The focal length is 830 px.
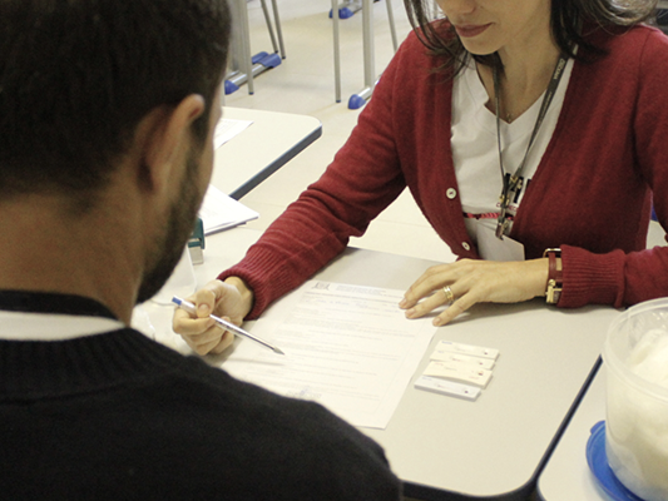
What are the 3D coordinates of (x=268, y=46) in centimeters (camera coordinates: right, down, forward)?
(-43, -135, 550)

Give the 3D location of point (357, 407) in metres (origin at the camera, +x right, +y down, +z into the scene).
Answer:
(0.03, 0.19, 0.99)

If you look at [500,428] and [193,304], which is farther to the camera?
[193,304]

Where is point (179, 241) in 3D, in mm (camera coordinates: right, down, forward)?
(-116, -7, 626)

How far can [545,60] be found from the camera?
1.35 meters

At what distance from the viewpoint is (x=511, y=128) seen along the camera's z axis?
4.46ft

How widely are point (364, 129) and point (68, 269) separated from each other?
0.99m

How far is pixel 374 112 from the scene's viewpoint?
1.45 m

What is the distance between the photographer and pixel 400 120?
142 centimetres

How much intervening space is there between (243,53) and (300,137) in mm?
2838

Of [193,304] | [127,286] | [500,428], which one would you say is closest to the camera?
[127,286]

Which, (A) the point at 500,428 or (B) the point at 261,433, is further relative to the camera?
(A) the point at 500,428

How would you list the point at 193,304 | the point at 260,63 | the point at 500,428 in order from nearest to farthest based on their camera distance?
1. the point at 500,428
2. the point at 193,304
3. the point at 260,63

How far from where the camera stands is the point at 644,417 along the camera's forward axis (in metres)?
0.74

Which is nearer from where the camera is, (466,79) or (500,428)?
(500,428)

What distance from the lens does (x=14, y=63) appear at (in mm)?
486

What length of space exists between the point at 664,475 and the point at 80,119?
0.60m

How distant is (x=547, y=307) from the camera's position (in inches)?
47.2

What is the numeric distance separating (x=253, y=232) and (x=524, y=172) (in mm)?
489

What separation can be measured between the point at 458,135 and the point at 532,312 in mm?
359

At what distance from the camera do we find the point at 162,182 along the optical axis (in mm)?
566

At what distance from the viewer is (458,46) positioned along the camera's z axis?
4.57ft

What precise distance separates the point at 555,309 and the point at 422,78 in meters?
0.46
